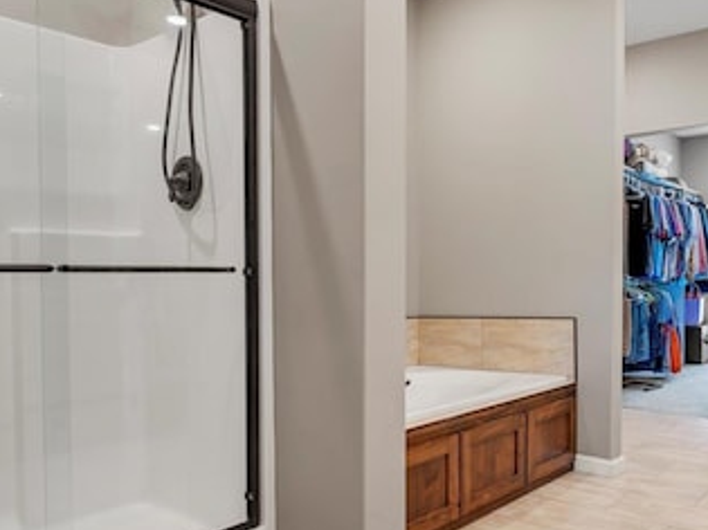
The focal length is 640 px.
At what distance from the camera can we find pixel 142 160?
2460 millimetres

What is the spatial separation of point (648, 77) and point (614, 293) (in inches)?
94.4

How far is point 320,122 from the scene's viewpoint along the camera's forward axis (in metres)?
2.01

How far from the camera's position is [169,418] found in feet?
7.66

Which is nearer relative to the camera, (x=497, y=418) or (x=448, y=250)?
(x=497, y=418)

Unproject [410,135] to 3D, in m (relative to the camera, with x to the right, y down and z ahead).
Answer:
(0.36, -0.77, 3.86)

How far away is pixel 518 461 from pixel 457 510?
17.7 inches

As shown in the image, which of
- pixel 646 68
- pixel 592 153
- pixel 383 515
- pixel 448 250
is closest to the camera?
pixel 383 515

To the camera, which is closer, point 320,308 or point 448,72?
point 320,308

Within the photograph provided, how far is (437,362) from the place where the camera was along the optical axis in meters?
3.67

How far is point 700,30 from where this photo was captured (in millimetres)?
4182

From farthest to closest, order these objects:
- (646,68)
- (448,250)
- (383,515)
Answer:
1. (646,68)
2. (448,250)
3. (383,515)

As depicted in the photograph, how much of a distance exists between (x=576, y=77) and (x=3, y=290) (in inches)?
102

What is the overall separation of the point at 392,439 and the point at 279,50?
1274mm

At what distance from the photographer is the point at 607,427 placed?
2995 mm

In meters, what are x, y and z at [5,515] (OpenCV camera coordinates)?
(-1.05, 0.79, 2.27)

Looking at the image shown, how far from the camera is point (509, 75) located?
3.42m

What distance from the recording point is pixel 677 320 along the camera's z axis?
527 cm

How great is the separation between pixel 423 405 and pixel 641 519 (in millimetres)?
1025

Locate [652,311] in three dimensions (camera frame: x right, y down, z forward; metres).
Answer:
(2.56, 0.39, 5.02)

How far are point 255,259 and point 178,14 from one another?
2.71ft

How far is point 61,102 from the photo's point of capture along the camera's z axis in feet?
7.65

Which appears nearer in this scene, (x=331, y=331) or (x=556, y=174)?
(x=331, y=331)
